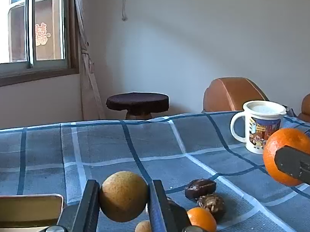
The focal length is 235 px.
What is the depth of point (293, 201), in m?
0.260
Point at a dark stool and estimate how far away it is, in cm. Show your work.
Position in the image: (137, 103)
Opposite edges: (106, 105), (168, 107)
Apparent size = √((168 - 106)² + (107 - 105)²) = 62 px
Actual size ≈ 60.0 cm
Depth = focal length × actual size / apparent size = 235 × 60.0 / 62 = 227.4 cm
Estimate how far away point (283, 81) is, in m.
2.175
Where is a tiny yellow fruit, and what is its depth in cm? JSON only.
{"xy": [144, 231], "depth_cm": 22.4}
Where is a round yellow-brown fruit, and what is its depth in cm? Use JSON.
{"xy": [123, 195], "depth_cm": 10.7}
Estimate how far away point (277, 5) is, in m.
1.956
